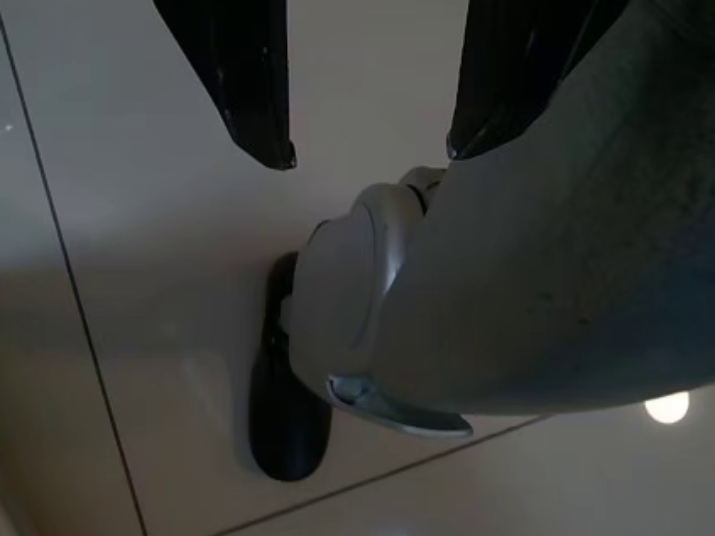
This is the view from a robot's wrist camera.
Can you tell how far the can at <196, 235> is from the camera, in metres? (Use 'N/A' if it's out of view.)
N/A

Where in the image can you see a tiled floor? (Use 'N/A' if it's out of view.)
<71, 51>

